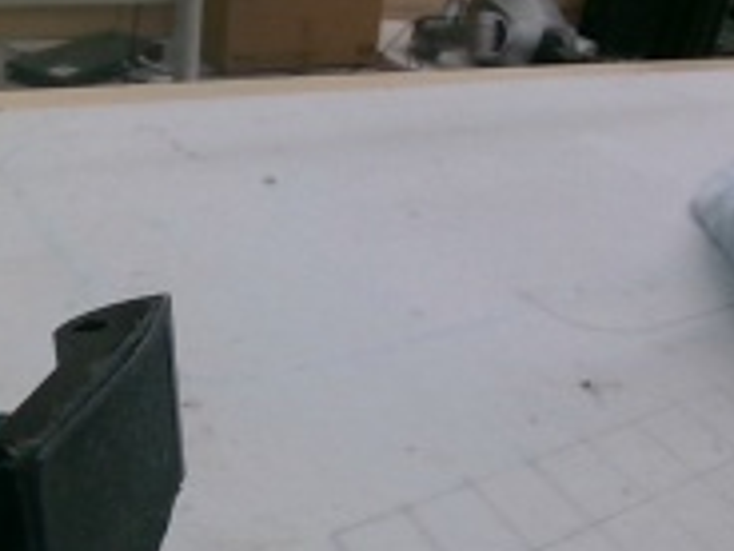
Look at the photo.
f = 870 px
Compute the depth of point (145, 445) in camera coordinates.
8.9 centimetres
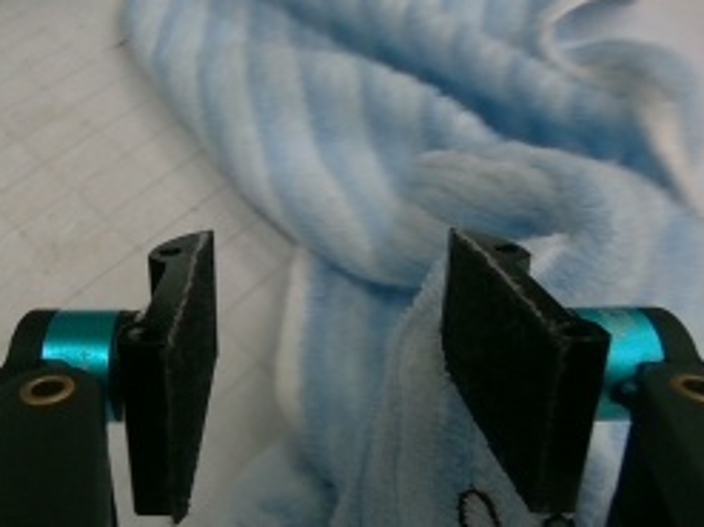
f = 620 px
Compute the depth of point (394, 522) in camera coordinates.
12.8 centimetres
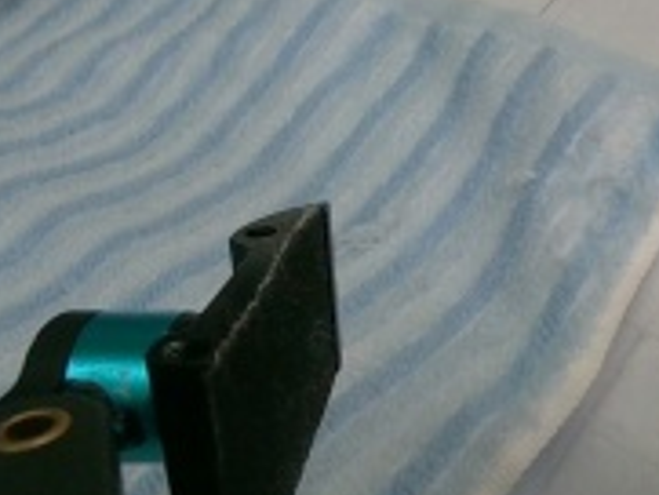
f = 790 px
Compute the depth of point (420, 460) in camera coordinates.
15.5 centimetres
